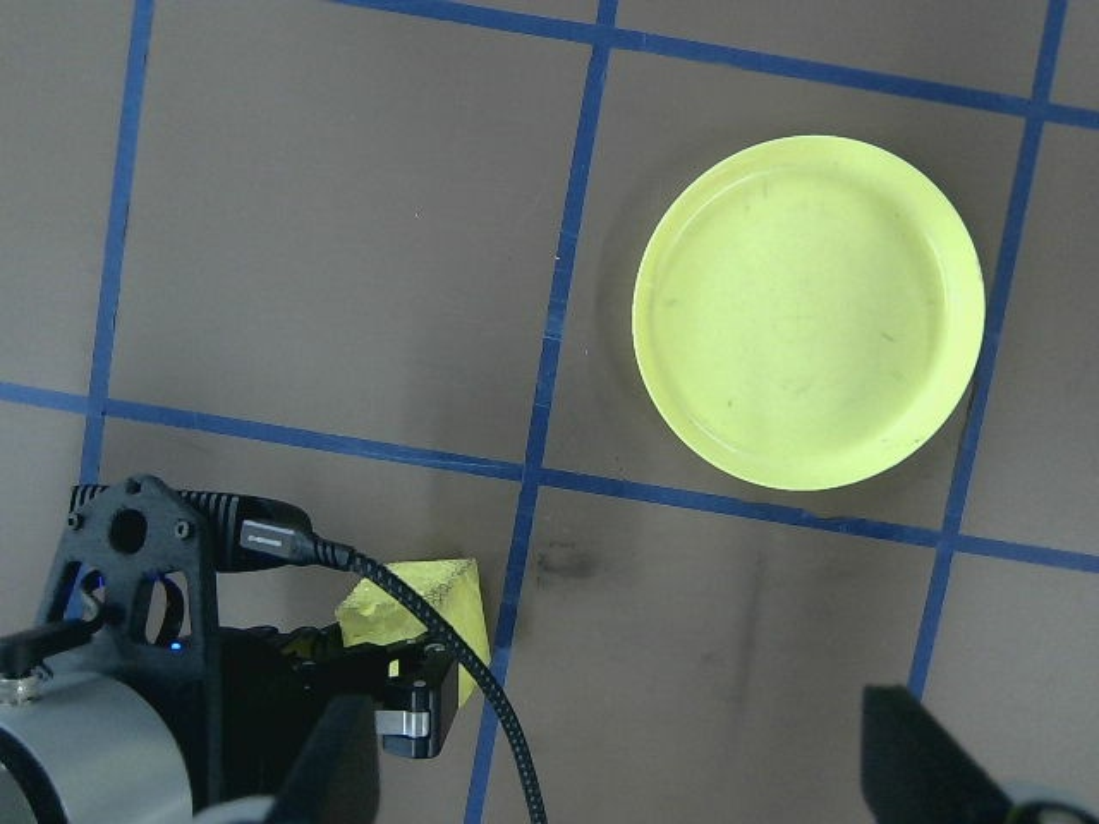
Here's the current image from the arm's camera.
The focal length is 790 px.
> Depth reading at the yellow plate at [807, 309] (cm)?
approx. 42.6 cm
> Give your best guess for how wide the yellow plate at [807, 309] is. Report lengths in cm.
approx. 18.5 cm
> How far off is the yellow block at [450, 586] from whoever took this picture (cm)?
approx. 40.0 cm
